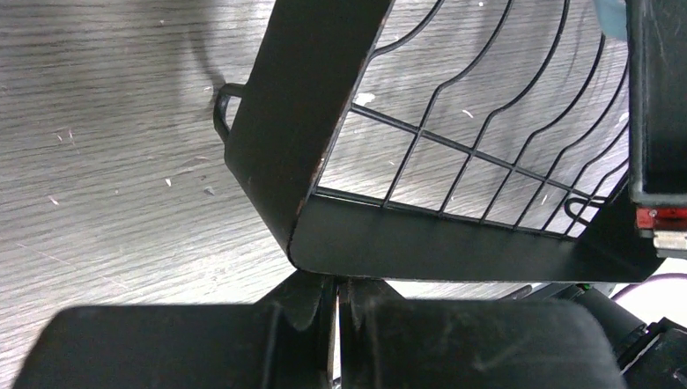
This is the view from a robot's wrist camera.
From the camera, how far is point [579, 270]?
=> 235 mm.
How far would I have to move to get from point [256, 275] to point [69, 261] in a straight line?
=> 74 mm.
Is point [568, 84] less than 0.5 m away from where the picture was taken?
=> Yes.
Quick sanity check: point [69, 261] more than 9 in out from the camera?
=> No.
